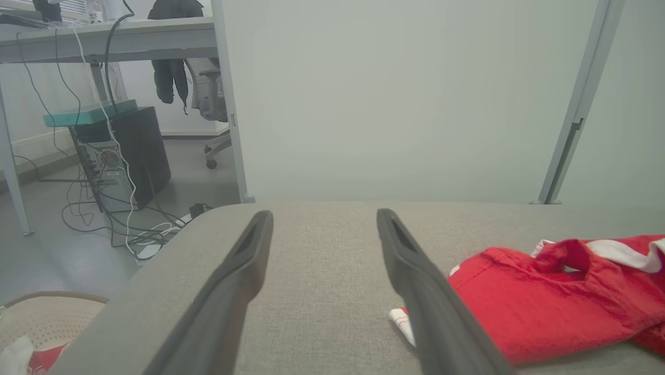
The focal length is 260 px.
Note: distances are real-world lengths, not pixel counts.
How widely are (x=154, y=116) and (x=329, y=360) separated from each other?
6.024 feet

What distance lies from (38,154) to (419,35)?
2699 mm

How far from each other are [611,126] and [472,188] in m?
0.428

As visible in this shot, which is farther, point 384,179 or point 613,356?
point 384,179

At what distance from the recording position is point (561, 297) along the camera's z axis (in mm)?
245

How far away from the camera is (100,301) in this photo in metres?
0.573

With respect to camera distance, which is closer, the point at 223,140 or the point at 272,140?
the point at 272,140

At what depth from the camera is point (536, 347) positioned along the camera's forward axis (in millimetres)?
209

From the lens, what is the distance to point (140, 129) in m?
1.406

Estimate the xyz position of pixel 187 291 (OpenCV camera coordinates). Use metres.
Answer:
(-0.182, 0.129, 0.318)

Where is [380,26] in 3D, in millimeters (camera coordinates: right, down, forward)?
(124, -418, 693)

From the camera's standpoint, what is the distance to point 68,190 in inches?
62.38

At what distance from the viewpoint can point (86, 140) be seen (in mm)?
1154

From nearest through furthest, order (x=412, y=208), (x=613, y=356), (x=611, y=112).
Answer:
(x=613, y=356) < (x=412, y=208) < (x=611, y=112)

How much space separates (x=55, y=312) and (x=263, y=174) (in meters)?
0.642

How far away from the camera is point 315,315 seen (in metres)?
0.279

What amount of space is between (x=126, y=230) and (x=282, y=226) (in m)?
1.091

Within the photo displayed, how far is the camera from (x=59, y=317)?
1.968 ft

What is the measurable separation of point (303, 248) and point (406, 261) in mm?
325

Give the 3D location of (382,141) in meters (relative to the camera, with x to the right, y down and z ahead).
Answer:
(0.150, -0.139, 0.809)

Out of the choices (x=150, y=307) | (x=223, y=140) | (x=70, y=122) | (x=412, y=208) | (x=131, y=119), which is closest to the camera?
(x=150, y=307)

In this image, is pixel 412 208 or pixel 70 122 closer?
pixel 412 208

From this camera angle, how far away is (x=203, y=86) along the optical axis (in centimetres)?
192.1
